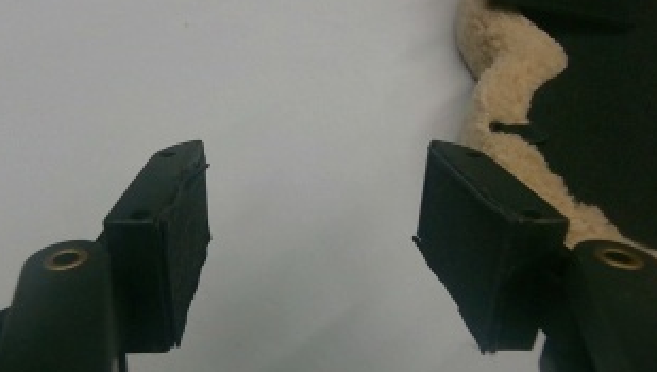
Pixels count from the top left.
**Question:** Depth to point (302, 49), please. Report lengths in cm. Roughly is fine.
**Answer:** 23

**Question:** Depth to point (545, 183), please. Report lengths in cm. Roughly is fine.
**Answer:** 20

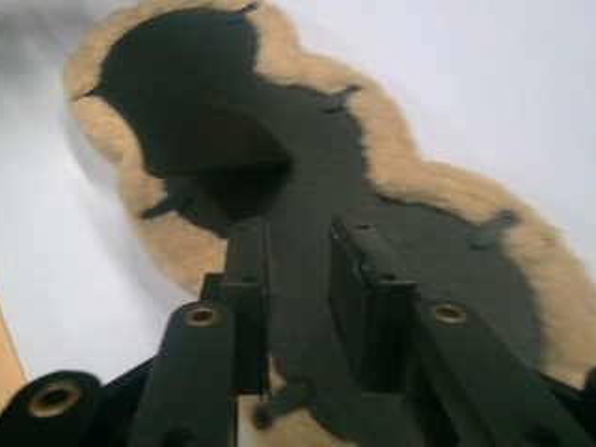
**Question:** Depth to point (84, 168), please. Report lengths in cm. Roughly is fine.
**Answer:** 22

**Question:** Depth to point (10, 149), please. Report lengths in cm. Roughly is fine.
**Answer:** 22

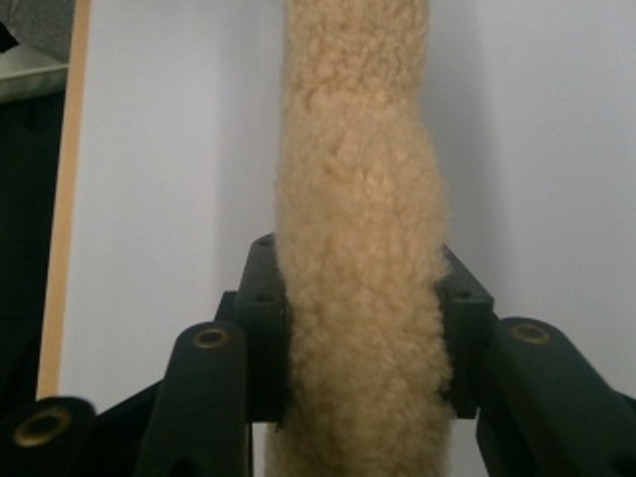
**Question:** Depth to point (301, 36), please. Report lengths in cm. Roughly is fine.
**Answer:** 9

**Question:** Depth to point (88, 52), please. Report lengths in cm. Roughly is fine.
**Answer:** 24

